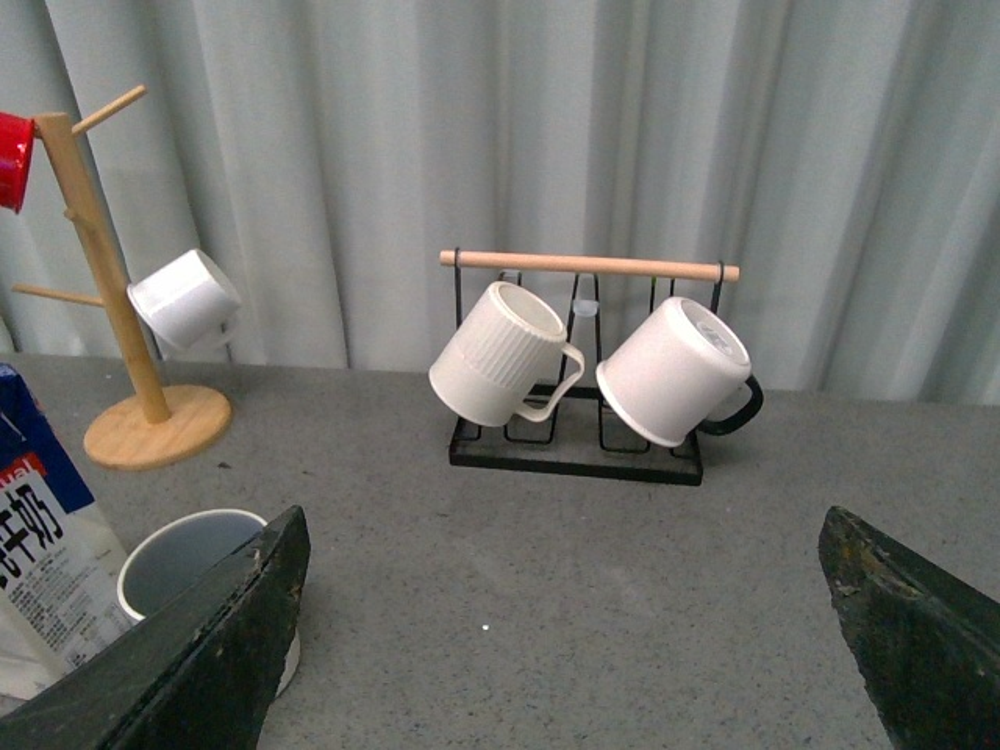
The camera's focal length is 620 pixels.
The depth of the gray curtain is 56 cm.
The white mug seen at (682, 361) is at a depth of 45 cm.
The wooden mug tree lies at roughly 60 cm from the camera.
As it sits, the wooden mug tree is 28 cm tall.
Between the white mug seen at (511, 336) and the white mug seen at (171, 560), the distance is 27 cm.
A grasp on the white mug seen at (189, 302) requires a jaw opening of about 8 cm.
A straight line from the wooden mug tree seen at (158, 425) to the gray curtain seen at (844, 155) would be 69 cm long.
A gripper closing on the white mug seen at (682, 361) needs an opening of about 11 cm.
